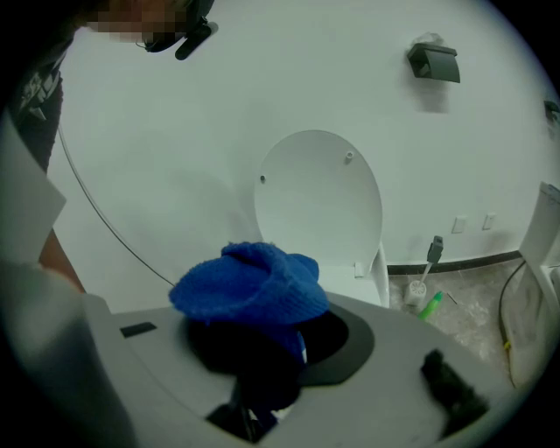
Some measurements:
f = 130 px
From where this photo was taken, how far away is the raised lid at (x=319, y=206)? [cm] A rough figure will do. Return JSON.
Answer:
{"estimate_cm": 35}
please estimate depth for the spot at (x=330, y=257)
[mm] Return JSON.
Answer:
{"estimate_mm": 377}
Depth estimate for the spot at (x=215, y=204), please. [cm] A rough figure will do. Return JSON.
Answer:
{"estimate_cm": 74}
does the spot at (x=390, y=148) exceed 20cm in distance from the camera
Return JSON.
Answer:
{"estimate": true}
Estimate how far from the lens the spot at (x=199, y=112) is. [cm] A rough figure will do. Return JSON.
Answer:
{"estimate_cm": 59}
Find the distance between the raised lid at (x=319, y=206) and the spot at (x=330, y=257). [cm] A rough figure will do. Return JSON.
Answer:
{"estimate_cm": 16}
